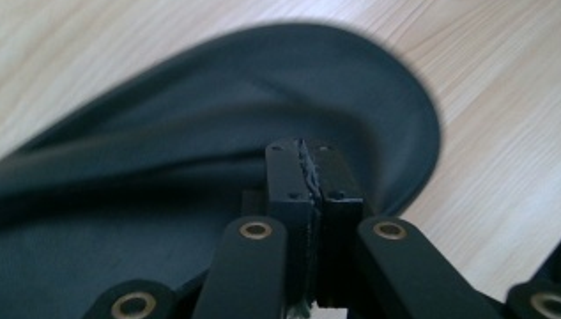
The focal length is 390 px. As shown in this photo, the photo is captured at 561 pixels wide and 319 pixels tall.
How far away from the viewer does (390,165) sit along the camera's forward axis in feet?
0.630

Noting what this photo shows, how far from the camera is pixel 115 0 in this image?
7.37 inches

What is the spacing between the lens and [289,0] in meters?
0.204

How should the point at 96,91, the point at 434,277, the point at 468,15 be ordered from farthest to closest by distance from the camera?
the point at 468,15, the point at 96,91, the point at 434,277

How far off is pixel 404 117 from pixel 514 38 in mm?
89

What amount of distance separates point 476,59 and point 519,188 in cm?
7.3

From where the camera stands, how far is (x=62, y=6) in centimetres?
18.2

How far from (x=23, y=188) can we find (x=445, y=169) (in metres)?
0.195

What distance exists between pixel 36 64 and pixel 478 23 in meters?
0.233

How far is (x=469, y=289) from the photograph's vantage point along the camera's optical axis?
0.060 m

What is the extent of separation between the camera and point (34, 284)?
152 mm

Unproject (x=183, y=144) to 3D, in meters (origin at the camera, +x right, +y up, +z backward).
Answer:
(-0.044, 0.007, -0.171)

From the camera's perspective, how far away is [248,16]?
19.8cm

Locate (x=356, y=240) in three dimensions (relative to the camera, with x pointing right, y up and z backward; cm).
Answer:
(1.5, -1.6, -7.6)

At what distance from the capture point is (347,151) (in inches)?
7.47

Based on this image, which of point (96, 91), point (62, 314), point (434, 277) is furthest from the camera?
point (96, 91)

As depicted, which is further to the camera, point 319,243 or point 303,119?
point 303,119

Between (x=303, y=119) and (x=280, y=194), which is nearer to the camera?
(x=280, y=194)

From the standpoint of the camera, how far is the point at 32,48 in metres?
0.174

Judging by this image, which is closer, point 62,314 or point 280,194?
point 280,194

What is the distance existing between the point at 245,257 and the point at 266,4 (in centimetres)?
16.7

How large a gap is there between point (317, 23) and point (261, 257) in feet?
0.534

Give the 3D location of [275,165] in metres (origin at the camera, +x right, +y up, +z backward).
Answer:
(-0.001, -0.002, -0.096)
